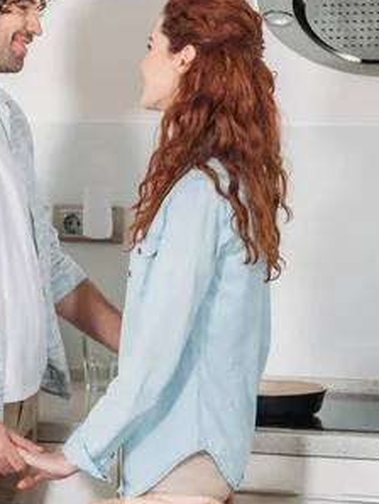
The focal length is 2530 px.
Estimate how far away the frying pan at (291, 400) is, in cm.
462.5
